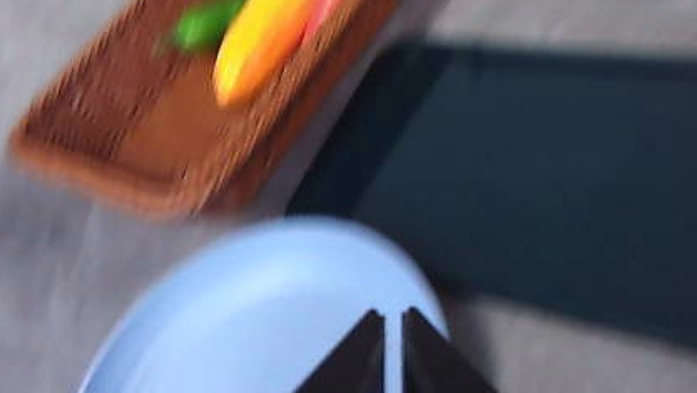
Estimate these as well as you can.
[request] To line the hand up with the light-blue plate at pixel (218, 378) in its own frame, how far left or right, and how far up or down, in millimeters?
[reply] Shift 88 millimeters left and 177 millimeters down.
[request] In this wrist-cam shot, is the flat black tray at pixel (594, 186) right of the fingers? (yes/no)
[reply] Yes
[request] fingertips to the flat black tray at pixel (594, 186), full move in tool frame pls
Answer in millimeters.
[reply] Move 101 millimeters right, 79 millimeters down and 236 millimeters forward.
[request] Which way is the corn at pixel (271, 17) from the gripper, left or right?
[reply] I'm going with left.
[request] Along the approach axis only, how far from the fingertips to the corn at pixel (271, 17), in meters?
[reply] The corn at pixel (271, 17) is 0.375 meters ahead.
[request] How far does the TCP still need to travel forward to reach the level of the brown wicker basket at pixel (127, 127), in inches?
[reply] About 15.6 inches.
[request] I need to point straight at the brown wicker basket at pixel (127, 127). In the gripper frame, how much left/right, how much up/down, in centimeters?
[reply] Move 18.4 centimeters left and 10.6 centimeters down.
